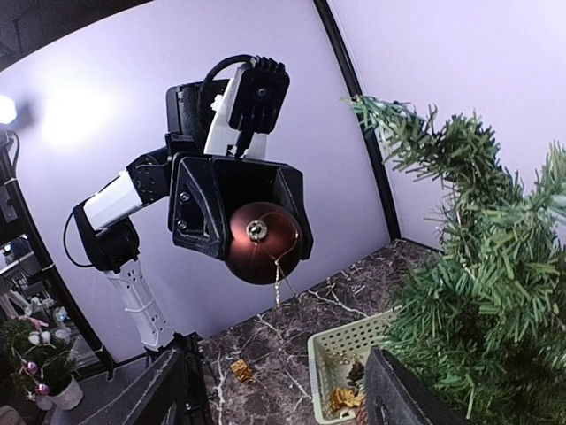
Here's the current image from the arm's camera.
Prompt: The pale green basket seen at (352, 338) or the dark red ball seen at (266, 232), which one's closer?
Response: dark red ball

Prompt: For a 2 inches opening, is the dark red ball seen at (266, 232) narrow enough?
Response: yep

